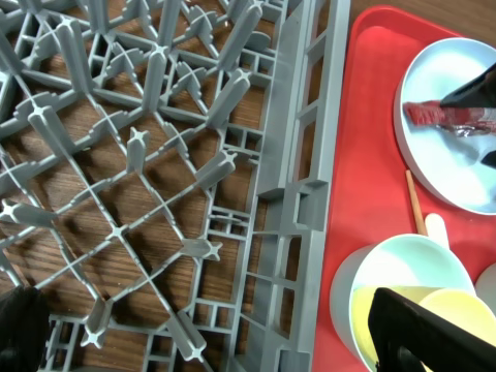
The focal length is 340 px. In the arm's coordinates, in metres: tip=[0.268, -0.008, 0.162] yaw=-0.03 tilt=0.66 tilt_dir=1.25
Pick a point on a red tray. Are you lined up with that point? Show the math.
Red tray: at (370, 216)
Going straight down, the gripper lands at: (161, 270)
Gap right in the picture ≈ 0.194 m
Gap up in the picture ≈ 0.045 m
Picture right, in the arm's axes = (cos(yaw), sin(yaw)) = (cos(-0.03), sin(-0.03)) = (1.000, -0.030)
Picture up, in the arm's axes = (-sin(yaw), cos(yaw)) = (0.030, 1.000)
Move = gap right · picture right + gap up · picture up = 0.194 · (1.000, -0.030) + 0.045 · (0.030, 1.000) = (0.195, 0.039) m
Goal = tip + move = (0.268, -0.008) + (0.195, 0.039) = (0.463, 0.031) m
Distance to move = √(0.195² + 0.039²) = 0.199 m
Lined up (within 0.02 m)? 0.199 ≥ 0.02, so no
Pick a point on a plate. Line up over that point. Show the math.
Plate: at (441, 155)
Going straight down, the gripper lands at: (161, 270)
Gap right in the picture ≈ 0.279 m
Gap up in the picture ≈ 0.109 m
Picture right, in the arm's axes = (cos(yaw), sin(yaw)) = (cos(-0.03), sin(-0.03)) = (1.000, -0.030)
Picture up, in the arm's axes = (-sin(yaw), cos(yaw)) = (0.030, 1.000)
Move = gap right · picture right + gap up · picture up = 0.279 · (1.000, -0.030) + 0.109 · (0.030, 1.000) = (0.282, 0.101) m
Goal = tip + move = (0.268, -0.008) + (0.282, 0.101) = (0.550, 0.093) m
Distance to move = √(0.282² + 0.101²) = 0.300 m
Lined up before the move (within 0.02 m)? 0.300 ≥ 0.02, so no
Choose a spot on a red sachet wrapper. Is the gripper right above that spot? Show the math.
Red sachet wrapper: at (467, 122)
Going straight down, the gripper lands at: (161, 270)
Gap right in the picture ≈ 0.308 m
Gap up in the picture ≈ 0.144 m
Picture right, in the arm's axes = (cos(yaw), sin(yaw)) = (cos(-0.03), sin(-0.03)) = (1.000, -0.030)
Picture up, in the arm's axes = (-sin(yaw), cos(yaw)) = (0.030, 1.000)
Move = gap right · picture right + gap up · picture up = 0.308 · (1.000, -0.030) + 0.144 · (0.030, 1.000) = (0.312, 0.135) m
Goal = tip + move = (0.268, -0.008) + (0.312, 0.135) = (0.580, 0.127) m
Distance to move = √(0.312² + 0.135²) = 0.340 m
Lined up (within 0.02 m)? 0.340 ≥ 0.02, so no
